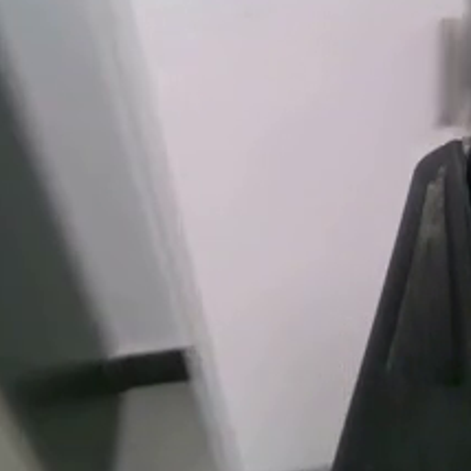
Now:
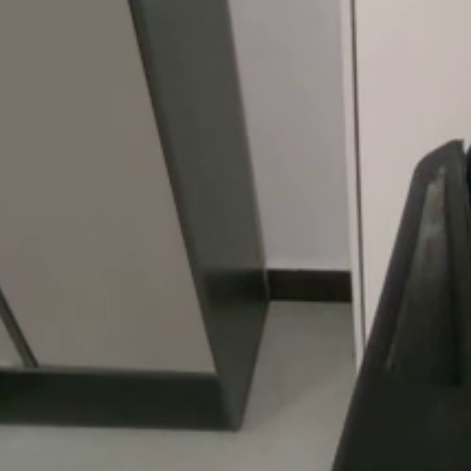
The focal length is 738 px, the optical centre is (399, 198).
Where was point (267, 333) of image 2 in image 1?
[123, 428]
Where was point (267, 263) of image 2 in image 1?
[113, 350]
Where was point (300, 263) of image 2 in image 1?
[152, 342]
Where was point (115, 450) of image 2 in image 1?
out of view
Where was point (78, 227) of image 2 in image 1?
out of view
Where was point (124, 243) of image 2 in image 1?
out of view
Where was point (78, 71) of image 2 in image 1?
out of view
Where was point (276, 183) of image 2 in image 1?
[108, 264]
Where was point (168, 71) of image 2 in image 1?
out of view
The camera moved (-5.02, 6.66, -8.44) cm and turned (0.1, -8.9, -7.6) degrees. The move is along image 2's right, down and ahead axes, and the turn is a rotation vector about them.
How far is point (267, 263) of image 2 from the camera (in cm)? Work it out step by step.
Same point in image 1: (113, 350)
Lens distortion: small
Without the rotation = (113, 350) rotated by (-0.1, 8.9, 7.6) degrees = (221, 314)
Parallax in y = 314 - 263 = 51 px
Pixels from centre = 314 - 198 = 116 px
Depth = (focal length × move down - pixels from centre × move ahead) / parallax = (738 × 6.66 - 116 × (-8.44)) / 51 = (4915.08 - (-979.04)) / 51 = 5894.12 / 51 = 115.6 cm
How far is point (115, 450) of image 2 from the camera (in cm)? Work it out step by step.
Same point in image 1: out of view, so can't triangulate
Depth by eye ≈ 99.3 cm
